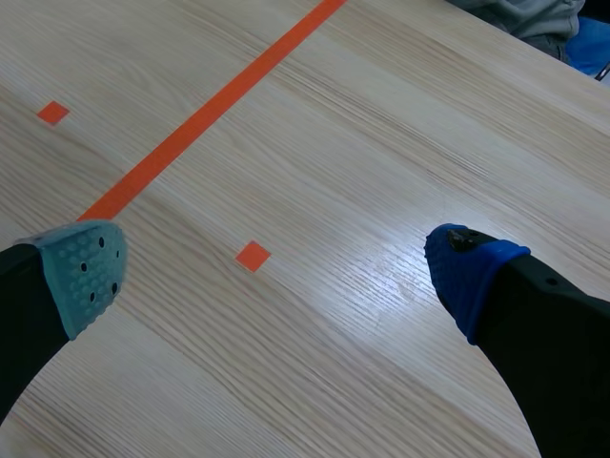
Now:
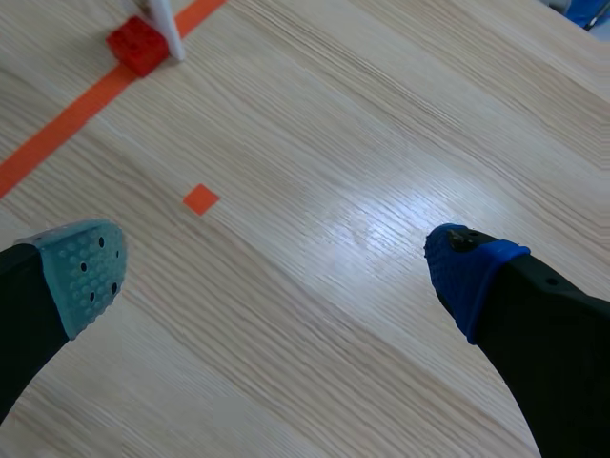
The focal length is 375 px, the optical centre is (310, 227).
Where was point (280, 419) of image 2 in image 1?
out of view
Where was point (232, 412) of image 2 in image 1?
out of view
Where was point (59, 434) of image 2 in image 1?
out of view
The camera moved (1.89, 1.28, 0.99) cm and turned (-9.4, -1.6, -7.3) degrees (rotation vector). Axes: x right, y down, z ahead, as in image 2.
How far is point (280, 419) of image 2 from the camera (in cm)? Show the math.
In image 1: out of view, so can't triangulate
Depth ≈ 24.5 cm
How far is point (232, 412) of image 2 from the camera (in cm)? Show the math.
In image 1: out of view, so can't triangulate
Depth ≈ 24.1 cm
